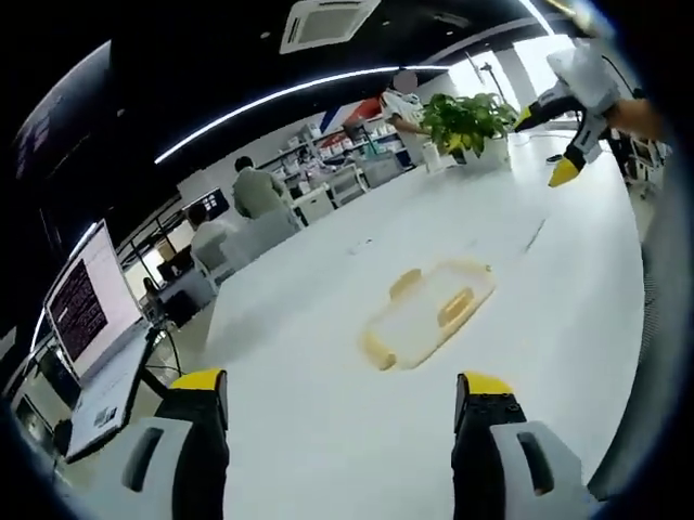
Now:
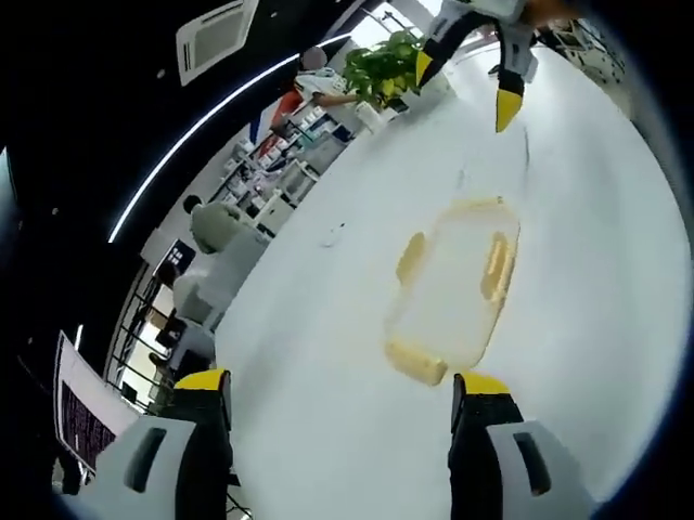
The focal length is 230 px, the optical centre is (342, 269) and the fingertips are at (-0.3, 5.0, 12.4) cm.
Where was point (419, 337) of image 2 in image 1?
[386, 337]
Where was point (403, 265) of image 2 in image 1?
[397, 286]
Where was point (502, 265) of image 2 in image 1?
[461, 310]
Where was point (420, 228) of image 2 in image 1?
[420, 266]
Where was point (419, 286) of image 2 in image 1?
[405, 304]
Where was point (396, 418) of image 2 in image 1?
[347, 385]
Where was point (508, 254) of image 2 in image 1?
[470, 304]
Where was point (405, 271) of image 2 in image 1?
[397, 291]
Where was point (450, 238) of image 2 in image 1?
[440, 281]
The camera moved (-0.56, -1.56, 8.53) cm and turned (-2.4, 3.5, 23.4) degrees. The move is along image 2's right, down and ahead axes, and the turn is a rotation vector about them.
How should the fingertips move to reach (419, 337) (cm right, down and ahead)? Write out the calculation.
Same point in image 1: (386, 337)
Lens distortion: too large to triangulate
Depth ~ 20.2 cm
Right of the camera ~ 7.3 cm
Down from the camera ~ 6.4 cm
From the fingertips = (right, down, depth) - fingertips = (7.3, 6.4, 20.2) - (-0.3, 5.0, 12.4) = (7.6, 1.4, 7.8) cm
Would the fingertips close on that exact spot? no
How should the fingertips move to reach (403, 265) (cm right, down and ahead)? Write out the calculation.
Same point in image 1: (397, 286)
Lens distortion: small
Without the rotation = (397, 286) rotated by (2.4, -3.5, -23.4) degrees = (383, 256)
Parallax in x = 383 - 403 = -20 px
Pixels from centre = 383 - 342 = 41 px
Depth = (focal length * move right - pixels from centre * move ahead) / parallax = (230 * (-0.56) - 41 * 8.53) / (-20) = (-128.8 - 349.73) / (-20) = -478.53 / (-20) = 23.9 cm
Right of the camera ~ 6.6 cm
Down from the camera ~ -0.3 cm
From the fingertips = (right, down, depth) - fingertips = (6.6, -0.3, 23.9) - (-0.3, 5.0, 12.4) = (6.9, -5.3, 11.5) cm
Would the fingertips close on that exact spot? no
